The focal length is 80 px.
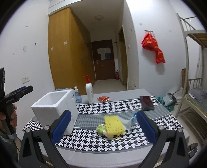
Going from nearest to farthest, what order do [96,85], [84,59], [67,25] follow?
[67,25] < [84,59] < [96,85]

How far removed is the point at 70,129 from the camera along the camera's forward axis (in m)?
0.302

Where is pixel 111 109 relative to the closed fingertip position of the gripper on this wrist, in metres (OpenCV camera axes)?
(0.046, 0.094, 0.334)

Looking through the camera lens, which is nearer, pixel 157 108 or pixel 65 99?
pixel 65 99

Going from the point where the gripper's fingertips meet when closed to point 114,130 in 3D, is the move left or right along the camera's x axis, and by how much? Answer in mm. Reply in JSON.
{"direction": "right", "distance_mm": 38}

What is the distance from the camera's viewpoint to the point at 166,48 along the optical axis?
3.684ft

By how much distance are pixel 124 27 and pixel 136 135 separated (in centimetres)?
232.2

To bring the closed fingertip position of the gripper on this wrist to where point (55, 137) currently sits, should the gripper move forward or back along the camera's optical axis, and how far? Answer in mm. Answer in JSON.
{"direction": "back", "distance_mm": 71}

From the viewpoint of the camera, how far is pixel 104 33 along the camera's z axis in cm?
333.5

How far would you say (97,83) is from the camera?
11.970 feet

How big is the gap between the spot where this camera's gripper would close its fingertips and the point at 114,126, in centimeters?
20.6

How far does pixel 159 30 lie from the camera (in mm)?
1006

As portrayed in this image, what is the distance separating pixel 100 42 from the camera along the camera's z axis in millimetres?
3519

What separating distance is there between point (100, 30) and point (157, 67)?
3323 mm

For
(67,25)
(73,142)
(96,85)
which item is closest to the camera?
(73,142)

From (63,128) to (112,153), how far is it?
0.231m

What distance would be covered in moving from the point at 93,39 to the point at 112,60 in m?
1.472

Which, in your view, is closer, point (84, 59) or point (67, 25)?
point (67, 25)

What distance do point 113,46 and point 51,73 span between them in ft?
10.399

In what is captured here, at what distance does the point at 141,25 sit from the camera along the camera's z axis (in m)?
1.022

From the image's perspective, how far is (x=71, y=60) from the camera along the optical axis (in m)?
1.445

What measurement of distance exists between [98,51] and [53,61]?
2.706m

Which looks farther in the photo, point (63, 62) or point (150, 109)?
point (63, 62)

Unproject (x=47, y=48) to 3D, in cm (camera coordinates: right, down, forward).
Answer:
(-127.9, -89.8, 131.4)

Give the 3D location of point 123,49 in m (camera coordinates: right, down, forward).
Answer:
(0.724, -1.380, 2.569)

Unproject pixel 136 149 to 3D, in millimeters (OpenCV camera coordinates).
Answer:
(115, 218, 200)

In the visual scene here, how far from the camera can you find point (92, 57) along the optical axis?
3772mm
